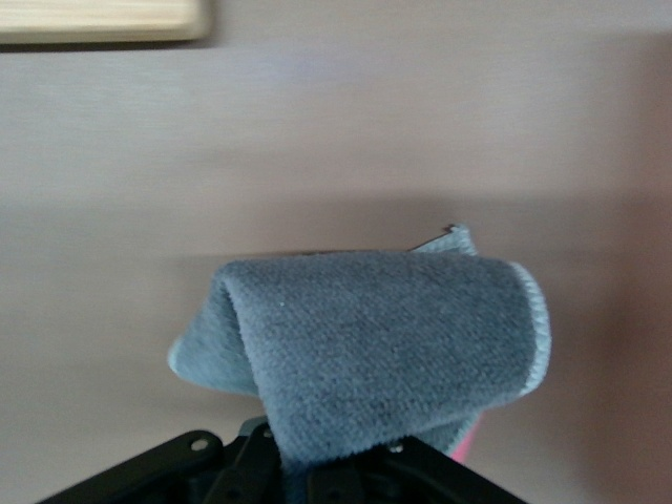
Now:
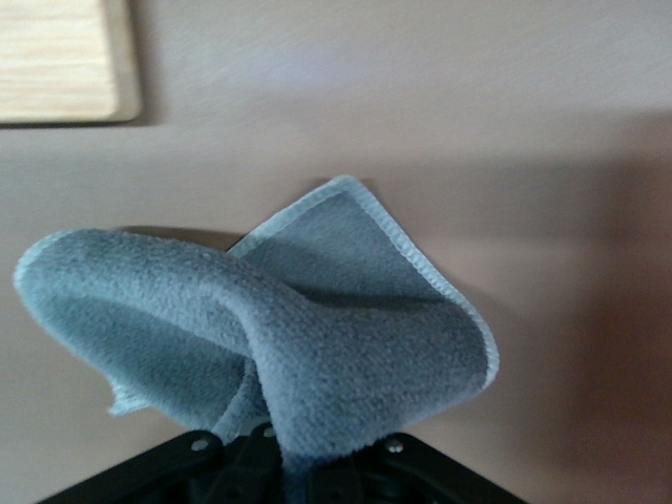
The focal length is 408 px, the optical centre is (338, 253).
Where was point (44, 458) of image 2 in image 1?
[84, 413]
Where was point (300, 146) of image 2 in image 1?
[366, 60]
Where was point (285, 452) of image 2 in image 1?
on the gripper
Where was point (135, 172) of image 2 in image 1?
[200, 90]
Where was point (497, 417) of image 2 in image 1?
hidden
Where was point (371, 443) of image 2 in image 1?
on the gripper
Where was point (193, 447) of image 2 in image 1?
on the gripper
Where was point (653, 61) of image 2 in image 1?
out of view
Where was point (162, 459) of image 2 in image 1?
on the gripper
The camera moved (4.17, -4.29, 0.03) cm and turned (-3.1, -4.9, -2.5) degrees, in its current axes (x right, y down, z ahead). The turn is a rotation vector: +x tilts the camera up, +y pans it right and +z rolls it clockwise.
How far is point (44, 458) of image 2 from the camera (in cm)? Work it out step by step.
Same point in image 1: (84, 413)
Lens distortion: small
Corrected for the turn = (84, 413) rotated by (3.1, 4.9, 2.5) degrees = (128, 371)
Shift in y = 371 - 458 = -87 px
Pixels from centre = 371 - 253 = 118 px
Depth = (focal length × move down - pixels from centre × move ahead) / shift = (408 × (-4.29) - 118 × 0.03) / (-87) = (-1750.32 - 3.54) / (-87) = -1753.86 / (-87) = 20.2 cm
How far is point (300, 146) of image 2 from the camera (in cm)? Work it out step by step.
Same point in image 1: (366, 60)
Lens distortion: small
Corrected for the turn = (366, 60) rotated by (3.1, 4.9, 2.5) degrees = (412, 32)
Shift in y = 32 - 146 = -114 px
Pixels from centre = 32 - 253 = -221 px
Depth = (focal length × move down - pixels from centre × move ahead) / shift = (408 × (-4.29) - (-221) × 0.03) / (-114) = (-1750.32 - (-6.63)) / (-114) = -1743.69 / (-114) = 15.3 cm
